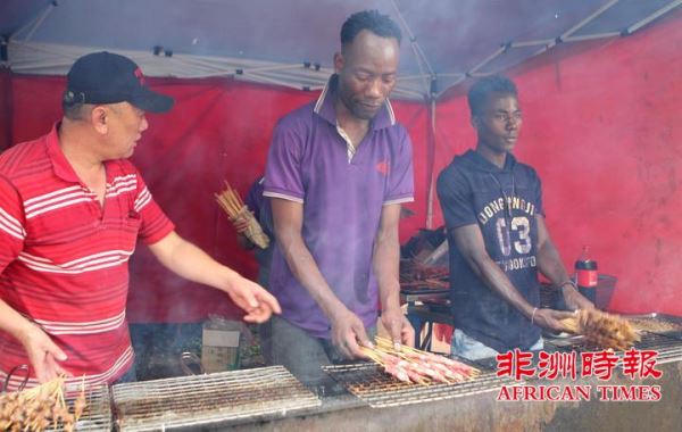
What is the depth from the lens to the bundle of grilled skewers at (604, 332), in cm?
244.7
